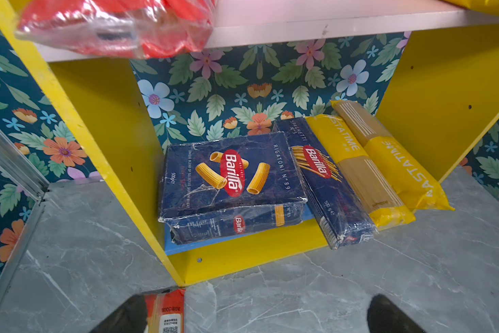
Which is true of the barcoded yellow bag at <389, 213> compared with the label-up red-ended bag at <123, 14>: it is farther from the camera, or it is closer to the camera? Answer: farther
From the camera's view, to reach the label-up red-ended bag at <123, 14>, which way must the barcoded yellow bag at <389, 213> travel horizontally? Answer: left
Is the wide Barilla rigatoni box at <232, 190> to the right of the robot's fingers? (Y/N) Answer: N
